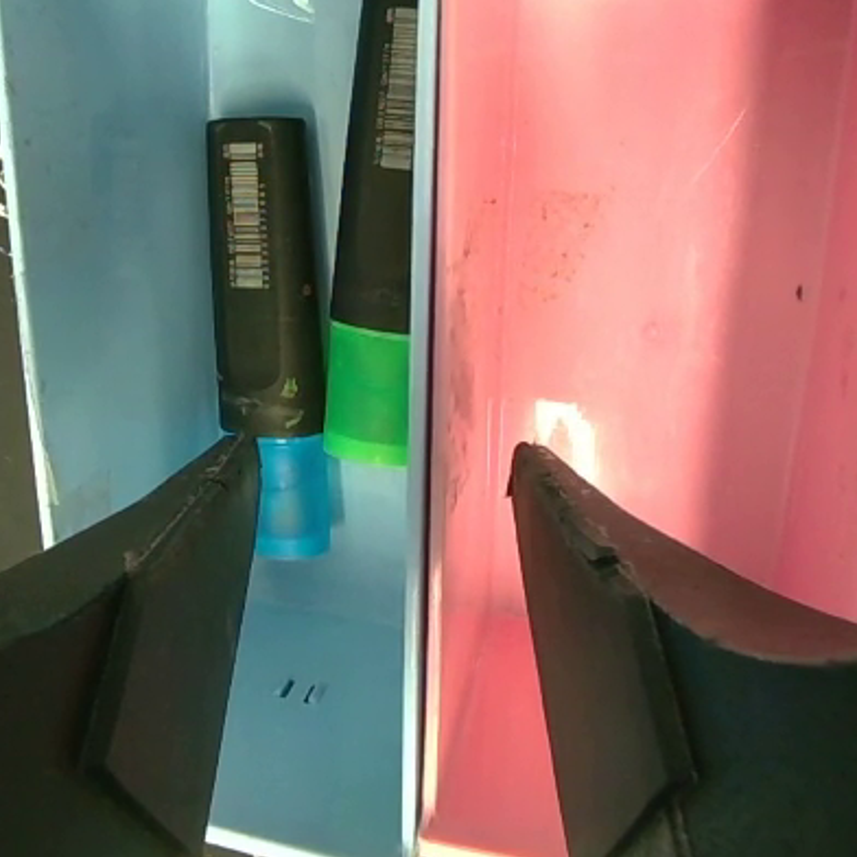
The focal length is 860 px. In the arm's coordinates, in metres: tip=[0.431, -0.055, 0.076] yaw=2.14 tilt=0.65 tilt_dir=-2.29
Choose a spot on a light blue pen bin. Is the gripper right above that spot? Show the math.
Light blue pen bin: at (154, 18)
Going straight down, the gripper lands at: (426, 388)
Offset right in the image ≈ -0.057 m
Offset up in the image ≈ 0.077 m
Image right, in the arm's axes = (cos(yaw), sin(yaw)) = (cos(2.14), sin(2.14)) = (-0.539, 0.842)
Image up, in the arm's axes = (-sin(yaw), cos(yaw)) = (-0.842, -0.539)
Move = offset right * image right + offset up * image up = -0.057 * (-0.539, 0.842) + 0.077 * (-0.842, -0.539) = (-0.034, -0.089) m
New position = tip + move = (0.431, -0.055) + (-0.034, -0.089) = (0.397, -0.144) m
Distance to move = sqrt((-0.034)^2 + (-0.089)^2) = 0.095 m
Lined up (within 0.02 m)? 0.095 >= 0.02, so no
